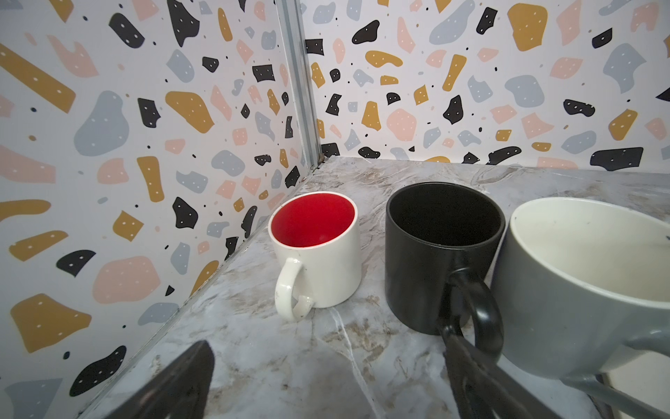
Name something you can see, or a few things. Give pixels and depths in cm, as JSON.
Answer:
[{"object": "black mug", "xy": [442, 250], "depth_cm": 14.6}]

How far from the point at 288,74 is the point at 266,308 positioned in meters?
0.412

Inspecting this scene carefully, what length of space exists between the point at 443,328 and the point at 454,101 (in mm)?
369

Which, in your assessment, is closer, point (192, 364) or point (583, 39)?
point (192, 364)

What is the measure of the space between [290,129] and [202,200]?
237 millimetres

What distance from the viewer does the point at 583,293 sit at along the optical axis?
10.7 centimetres

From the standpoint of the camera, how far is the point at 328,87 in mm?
469

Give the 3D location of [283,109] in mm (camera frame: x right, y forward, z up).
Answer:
(-93, 463, 200)

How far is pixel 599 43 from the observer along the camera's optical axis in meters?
0.309

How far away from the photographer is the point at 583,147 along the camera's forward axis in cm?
37.1

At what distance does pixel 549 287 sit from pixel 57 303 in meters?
0.374

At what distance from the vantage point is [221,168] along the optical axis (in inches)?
13.88

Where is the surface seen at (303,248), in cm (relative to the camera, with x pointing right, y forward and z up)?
(-2.2, 18.7, -2.3)

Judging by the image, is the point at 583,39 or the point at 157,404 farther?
the point at 583,39

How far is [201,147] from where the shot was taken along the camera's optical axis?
320 mm

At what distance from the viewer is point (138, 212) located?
263 millimetres

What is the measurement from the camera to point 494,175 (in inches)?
15.15

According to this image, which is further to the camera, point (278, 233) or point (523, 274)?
point (278, 233)
